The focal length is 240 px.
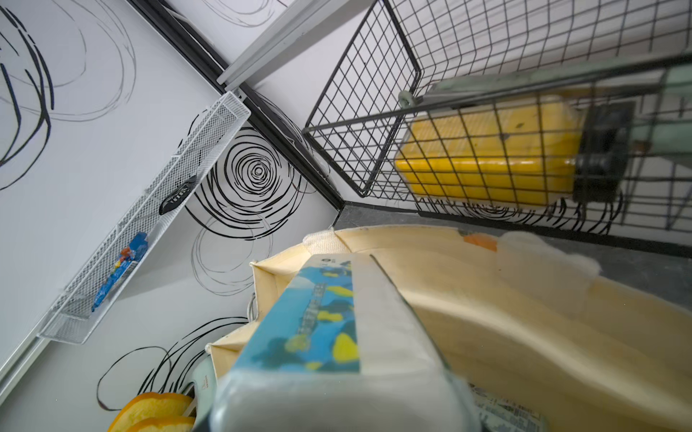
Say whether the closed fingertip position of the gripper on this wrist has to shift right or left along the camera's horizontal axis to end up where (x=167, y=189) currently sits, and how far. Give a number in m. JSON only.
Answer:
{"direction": "left", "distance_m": 0.308}

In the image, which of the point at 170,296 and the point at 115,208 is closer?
the point at 115,208

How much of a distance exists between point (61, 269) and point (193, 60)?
0.421 meters

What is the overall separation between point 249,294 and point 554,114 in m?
0.664

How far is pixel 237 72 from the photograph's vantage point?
440 mm

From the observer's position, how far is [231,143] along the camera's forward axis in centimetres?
56.5

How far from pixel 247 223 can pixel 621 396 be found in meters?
0.618

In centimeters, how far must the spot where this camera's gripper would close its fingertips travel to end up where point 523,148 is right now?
12.0

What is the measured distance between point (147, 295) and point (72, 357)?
0.442ft

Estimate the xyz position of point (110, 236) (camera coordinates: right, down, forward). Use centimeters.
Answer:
(-39.9, 3.5, 42.1)

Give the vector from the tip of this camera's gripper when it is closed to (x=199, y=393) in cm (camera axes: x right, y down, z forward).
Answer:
(-24.3, 23.9, 32.5)

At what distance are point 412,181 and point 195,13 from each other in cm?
51.1

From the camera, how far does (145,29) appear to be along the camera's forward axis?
1.457 ft

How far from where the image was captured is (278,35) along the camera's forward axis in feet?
1.043

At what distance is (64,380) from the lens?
42.8 cm

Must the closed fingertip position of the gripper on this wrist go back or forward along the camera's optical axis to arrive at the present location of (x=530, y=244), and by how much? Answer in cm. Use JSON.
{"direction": "forward", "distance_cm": 2.6}

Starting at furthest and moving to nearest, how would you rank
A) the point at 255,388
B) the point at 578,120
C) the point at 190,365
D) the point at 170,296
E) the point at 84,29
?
the point at 190,365 > the point at 170,296 > the point at 84,29 > the point at 578,120 > the point at 255,388

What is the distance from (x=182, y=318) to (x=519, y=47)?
70.5cm

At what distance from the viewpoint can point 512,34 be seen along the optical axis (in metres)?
0.209

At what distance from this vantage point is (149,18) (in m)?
0.437

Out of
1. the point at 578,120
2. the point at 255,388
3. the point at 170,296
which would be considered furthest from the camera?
the point at 170,296

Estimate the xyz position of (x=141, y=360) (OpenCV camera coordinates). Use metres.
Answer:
(-0.410, 0.283, 0.502)

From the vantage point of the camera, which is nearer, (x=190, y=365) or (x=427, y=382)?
(x=427, y=382)

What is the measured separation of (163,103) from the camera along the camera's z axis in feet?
1.554

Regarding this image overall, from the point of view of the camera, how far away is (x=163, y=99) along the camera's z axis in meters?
0.473

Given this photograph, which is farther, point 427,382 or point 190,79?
point 190,79

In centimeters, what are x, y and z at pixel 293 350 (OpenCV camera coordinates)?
(-1.0, 2.7, 5.2)
